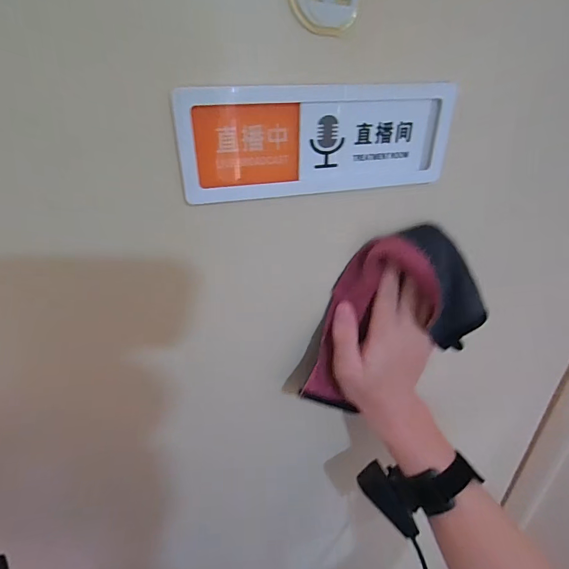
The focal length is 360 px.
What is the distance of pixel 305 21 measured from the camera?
21.6cm

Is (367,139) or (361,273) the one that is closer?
(367,139)

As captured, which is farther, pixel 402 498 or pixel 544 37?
pixel 544 37

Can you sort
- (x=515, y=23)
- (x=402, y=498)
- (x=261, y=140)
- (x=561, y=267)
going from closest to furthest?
1. (x=261, y=140)
2. (x=402, y=498)
3. (x=515, y=23)
4. (x=561, y=267)

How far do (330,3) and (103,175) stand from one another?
1.069 ft

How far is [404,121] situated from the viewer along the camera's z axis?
10.30 inches

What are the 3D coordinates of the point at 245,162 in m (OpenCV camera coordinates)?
(-0.026, -0.083, 0.245)

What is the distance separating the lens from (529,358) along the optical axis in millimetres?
545

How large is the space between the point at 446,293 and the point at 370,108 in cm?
17.3

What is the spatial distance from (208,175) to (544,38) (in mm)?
441

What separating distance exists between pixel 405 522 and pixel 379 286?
0.786 feet

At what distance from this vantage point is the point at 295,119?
0.785 feet

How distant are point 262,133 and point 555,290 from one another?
47.3cm

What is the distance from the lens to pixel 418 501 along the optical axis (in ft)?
1.13

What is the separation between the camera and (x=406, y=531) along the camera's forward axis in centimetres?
35.6

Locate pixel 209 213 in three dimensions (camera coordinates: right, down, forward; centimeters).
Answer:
(-6.3, -5.9, 30.0)

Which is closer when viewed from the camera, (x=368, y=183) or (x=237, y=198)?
(x=237, y=198)

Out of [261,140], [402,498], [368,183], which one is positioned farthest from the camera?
[402,498]

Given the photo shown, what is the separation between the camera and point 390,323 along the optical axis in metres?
0.33

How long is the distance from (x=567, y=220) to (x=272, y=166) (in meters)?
0.42

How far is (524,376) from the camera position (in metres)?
0.56

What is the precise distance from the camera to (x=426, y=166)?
0.28 metres

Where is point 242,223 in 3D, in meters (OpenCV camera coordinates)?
(-0.036, -0.052, 0.309)
